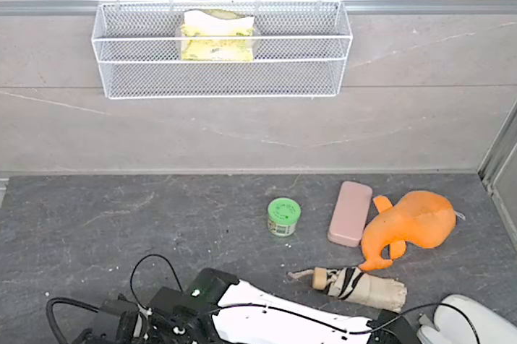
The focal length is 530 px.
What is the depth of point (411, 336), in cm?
55.6
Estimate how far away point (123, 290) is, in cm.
104.2
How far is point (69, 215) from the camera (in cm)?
116.1
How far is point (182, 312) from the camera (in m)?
0.641
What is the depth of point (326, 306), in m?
1.011
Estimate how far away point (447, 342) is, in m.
0.966
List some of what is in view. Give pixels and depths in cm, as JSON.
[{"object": "orange watering can", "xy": [426, 218], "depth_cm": 105.6}, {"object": "green lidded jar", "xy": [284, 212], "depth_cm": 110.2}]
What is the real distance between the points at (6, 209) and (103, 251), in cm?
26.1
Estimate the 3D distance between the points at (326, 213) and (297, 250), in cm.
12.2
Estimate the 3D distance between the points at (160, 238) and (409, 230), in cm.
51.4
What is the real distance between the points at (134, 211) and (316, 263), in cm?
40.8
